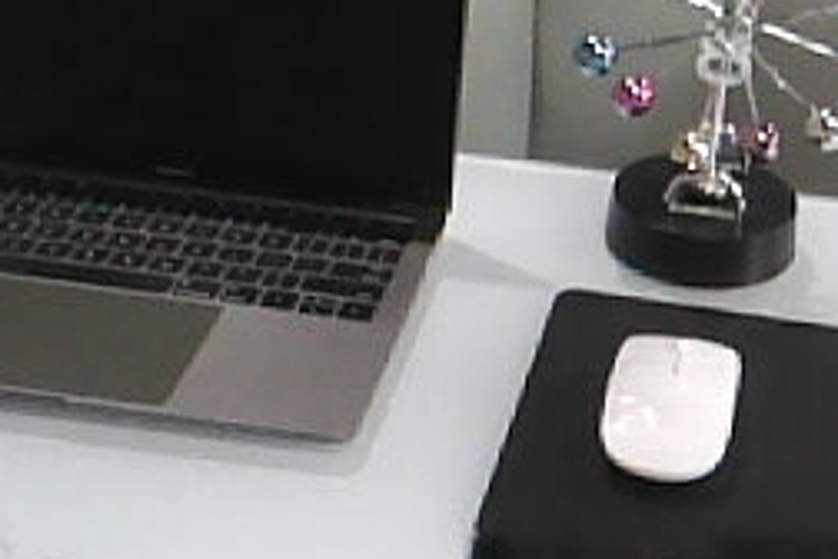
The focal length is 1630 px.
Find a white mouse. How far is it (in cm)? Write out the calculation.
Position in the image: (673, 387)
Edges: (607, 396), (731, 420)
Size in the image = √((731 - 607)² + (420 - 396)²) = 126 px
True size ≈ 5.7 cm
Distance from the camera = focal length · true size / size in the image = 1630 · 5.7 / 126 = 73.7 cm
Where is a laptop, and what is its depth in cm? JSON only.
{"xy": [171, 181], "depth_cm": 89.0}
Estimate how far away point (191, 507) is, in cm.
67.3
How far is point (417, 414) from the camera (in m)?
0.743
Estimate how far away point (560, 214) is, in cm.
92.1
